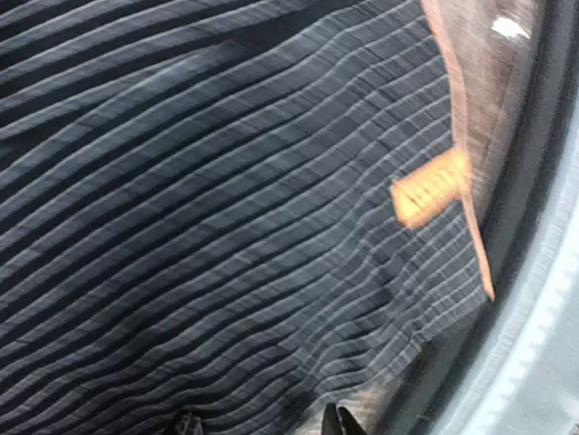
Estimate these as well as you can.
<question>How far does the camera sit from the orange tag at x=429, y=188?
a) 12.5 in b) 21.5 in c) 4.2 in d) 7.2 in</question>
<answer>c</answer>
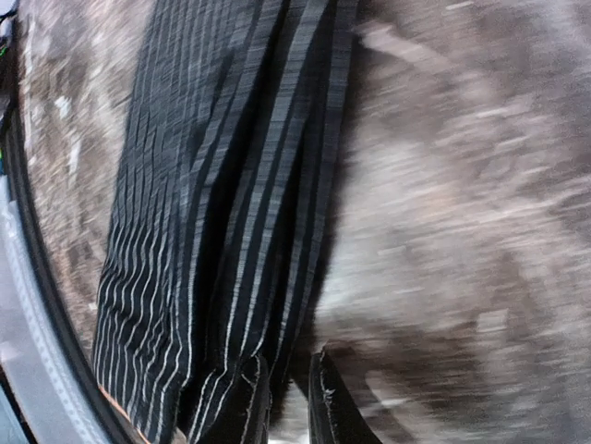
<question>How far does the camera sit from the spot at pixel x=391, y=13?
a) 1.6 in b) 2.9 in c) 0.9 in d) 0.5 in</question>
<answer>b</answer>
